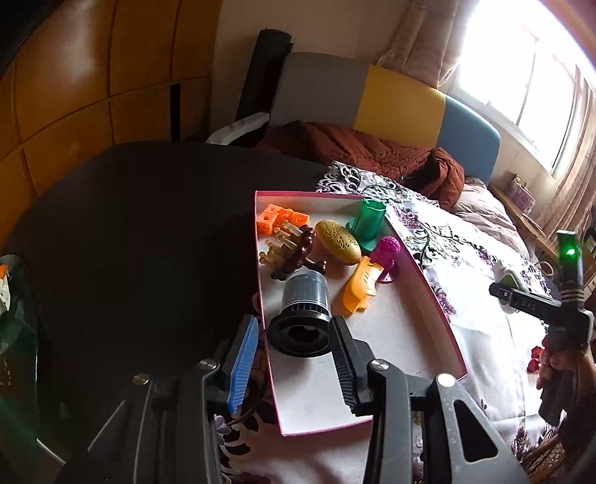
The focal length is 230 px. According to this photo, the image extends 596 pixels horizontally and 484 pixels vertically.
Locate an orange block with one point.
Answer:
(279,217)

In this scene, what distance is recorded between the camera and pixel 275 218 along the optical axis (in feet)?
0.96

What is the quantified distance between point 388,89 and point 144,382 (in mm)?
1117

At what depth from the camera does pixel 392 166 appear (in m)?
0.67

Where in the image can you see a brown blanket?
[372, 153]

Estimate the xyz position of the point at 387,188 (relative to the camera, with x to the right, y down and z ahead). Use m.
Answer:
(0.206, -0.155, 0.451)

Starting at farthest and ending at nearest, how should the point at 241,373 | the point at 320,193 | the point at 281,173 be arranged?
the point at 281,173 > the point at 320,193 > the point at 241,373

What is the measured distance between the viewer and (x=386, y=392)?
60mm

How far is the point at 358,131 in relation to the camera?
791mm

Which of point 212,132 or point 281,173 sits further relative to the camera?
point 212,132

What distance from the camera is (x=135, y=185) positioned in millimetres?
347

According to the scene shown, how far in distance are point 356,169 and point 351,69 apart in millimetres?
702

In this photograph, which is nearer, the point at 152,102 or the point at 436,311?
the point at 436,311

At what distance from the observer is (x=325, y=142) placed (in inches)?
27.22

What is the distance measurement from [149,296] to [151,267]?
41 mm

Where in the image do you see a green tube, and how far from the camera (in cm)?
(369, 223), 28.9 cm

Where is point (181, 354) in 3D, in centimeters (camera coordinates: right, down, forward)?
(-9.9, 8.4, 17.5)

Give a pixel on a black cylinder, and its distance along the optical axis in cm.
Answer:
(303,298), 18.2 cm

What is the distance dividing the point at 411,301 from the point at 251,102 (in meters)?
1.11

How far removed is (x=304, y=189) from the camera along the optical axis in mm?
398

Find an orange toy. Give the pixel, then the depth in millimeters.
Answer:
[359,289], 220 millimeters

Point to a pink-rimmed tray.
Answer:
(428, 294)

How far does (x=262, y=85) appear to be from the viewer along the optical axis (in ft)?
2.81
